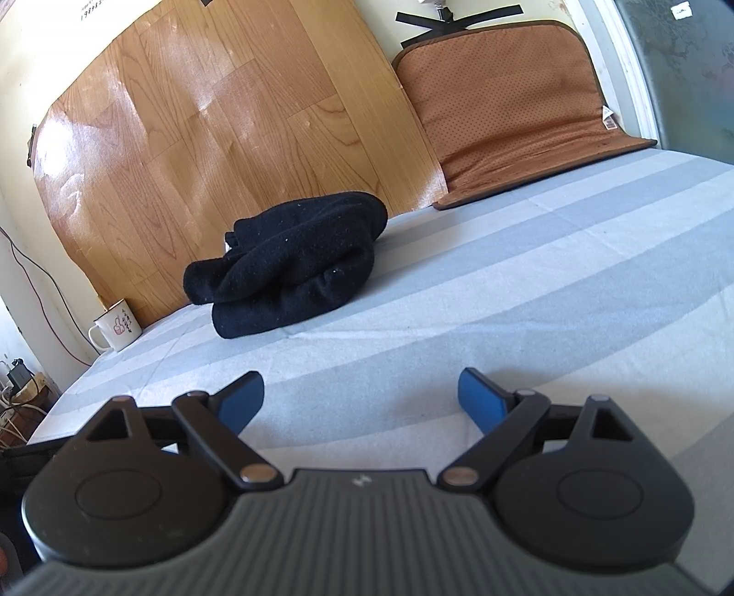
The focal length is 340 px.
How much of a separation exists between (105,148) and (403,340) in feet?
2.053

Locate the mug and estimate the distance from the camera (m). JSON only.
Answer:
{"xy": [114, 325], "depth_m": 0.551}

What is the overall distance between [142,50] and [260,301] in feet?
1.740

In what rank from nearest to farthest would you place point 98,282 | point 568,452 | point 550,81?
point 568,452
point 550,81
point 98,282

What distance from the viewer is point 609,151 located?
12.49 inches

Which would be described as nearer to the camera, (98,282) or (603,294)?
(603,294)

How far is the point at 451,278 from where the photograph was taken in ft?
0.790

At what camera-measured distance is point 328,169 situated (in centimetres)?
48.8

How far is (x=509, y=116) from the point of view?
425mm

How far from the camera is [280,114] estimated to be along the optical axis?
0.447 meters

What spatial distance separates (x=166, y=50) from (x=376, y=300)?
549 millimetres

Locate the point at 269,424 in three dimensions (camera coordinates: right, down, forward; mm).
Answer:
(-52, 74, 183)

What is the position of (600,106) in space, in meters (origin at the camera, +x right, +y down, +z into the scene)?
(0.408, -0.322, 0.406)

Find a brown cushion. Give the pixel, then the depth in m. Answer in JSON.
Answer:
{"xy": [513, 109], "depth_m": 0.421}

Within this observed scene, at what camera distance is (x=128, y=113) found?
43.2 cm

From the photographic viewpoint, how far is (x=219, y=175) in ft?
1.618

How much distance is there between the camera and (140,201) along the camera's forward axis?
1.655 ft

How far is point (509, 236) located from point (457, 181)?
0.243m

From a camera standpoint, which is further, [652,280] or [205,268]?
[205,268]
